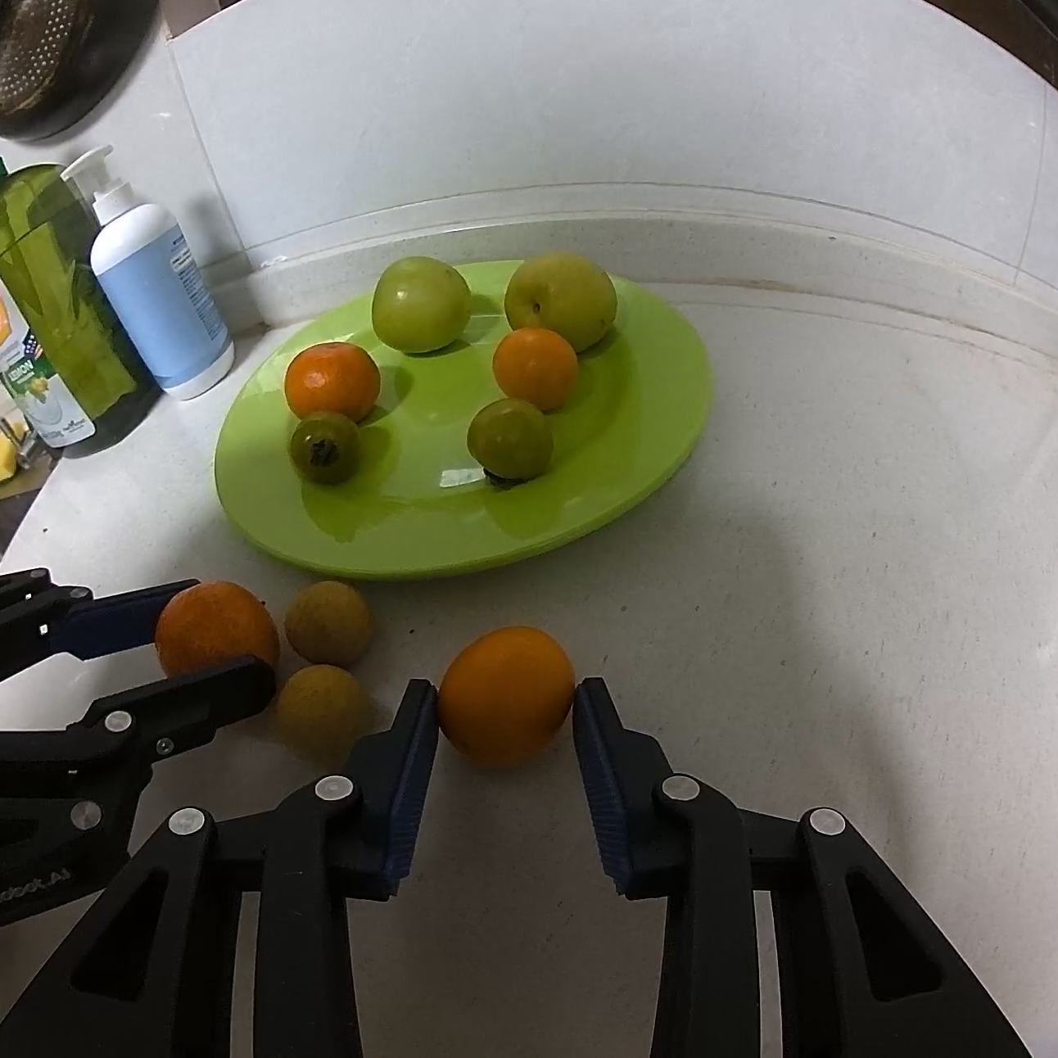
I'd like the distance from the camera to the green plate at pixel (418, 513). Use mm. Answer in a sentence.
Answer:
The green plate at pixel (418, 513) is at a depth of 170 mm.
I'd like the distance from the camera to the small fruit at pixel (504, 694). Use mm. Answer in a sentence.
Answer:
The small fruit at pixel (504, 694) is at a depth of 111 mm.
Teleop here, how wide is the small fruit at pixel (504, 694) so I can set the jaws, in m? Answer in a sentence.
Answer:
From the image, the width of the small fruit at pixel (504, 694) is estimated at 0.035 m.
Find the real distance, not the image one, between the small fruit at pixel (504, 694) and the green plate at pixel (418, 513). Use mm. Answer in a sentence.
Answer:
The vector from the small fruit at pixel (504, 694) to the green plate at pixel (418, 513) has a length of 81 mm.
